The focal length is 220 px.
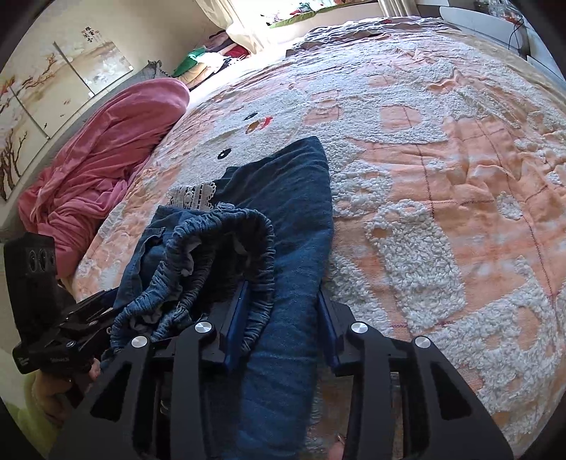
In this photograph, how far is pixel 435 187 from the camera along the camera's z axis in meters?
0.119

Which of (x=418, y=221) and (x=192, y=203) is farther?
(x=192, y=203)

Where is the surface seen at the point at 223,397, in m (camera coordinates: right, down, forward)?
(-0.028, 0.080, 0.081)

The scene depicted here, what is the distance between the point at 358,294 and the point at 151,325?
0.384ft

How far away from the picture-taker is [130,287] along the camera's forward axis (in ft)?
0.412

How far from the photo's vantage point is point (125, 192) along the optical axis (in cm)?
62.2

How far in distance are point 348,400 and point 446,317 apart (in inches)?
2.40

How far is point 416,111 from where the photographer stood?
17.0 centimetres

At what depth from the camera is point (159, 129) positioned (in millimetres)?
746

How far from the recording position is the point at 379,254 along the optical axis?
0.377 ft

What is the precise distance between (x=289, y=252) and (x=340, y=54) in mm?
575

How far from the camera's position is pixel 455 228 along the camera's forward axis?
0.323ft

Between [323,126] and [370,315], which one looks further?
[323,126]

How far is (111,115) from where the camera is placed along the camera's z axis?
0.565 m

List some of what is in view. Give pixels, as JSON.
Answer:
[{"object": "curtained window", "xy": [255, 21]}]

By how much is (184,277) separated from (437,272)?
5.48 inches

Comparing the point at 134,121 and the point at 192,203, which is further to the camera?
the point at 134,121

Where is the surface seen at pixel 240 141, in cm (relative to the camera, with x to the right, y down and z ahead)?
(-6.1, -13.8, 30.1)
